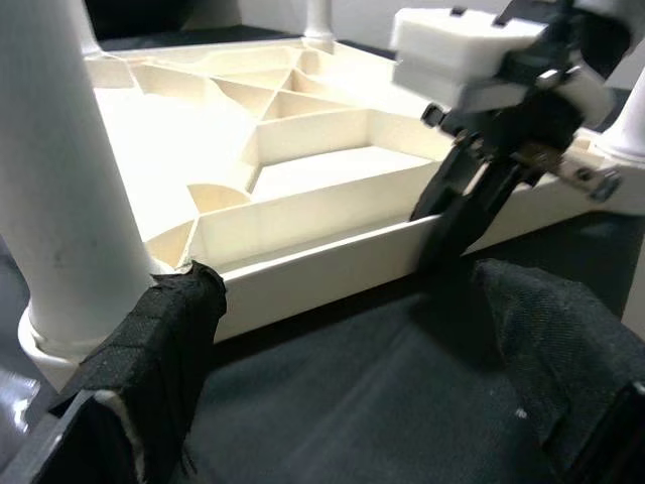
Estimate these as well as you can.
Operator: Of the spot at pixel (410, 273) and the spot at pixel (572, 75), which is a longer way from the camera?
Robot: spot at pixel (410, 273)
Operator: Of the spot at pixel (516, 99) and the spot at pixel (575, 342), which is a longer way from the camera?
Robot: spot at pixel (516, 99)
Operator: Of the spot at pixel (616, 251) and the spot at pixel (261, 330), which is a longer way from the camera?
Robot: spot at pixel (616, 251)
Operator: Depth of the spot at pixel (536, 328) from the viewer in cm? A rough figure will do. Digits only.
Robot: 8
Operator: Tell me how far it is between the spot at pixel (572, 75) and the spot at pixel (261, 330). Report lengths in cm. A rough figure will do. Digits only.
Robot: 17
